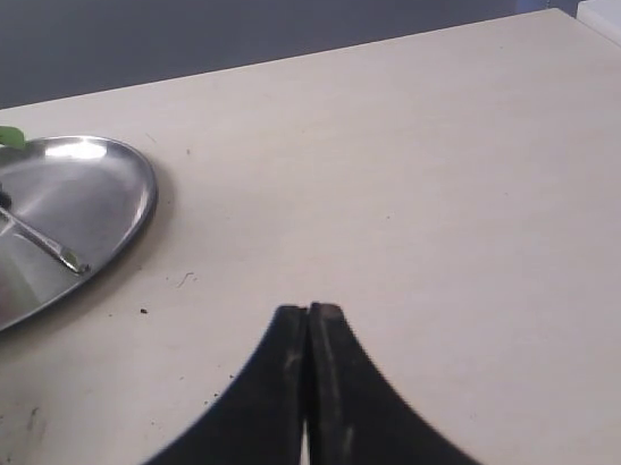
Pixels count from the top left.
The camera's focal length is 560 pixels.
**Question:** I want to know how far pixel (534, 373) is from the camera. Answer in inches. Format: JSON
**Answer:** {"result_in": 11.7}

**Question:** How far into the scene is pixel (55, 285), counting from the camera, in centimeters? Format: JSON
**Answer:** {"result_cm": 39.6}

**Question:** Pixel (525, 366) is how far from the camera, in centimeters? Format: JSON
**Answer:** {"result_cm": 30.0}

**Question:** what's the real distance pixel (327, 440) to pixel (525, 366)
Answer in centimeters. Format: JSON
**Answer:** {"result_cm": 25.6}

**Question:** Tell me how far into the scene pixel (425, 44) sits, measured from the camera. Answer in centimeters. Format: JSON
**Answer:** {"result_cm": 63.6}

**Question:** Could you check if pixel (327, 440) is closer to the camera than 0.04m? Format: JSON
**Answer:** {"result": false}

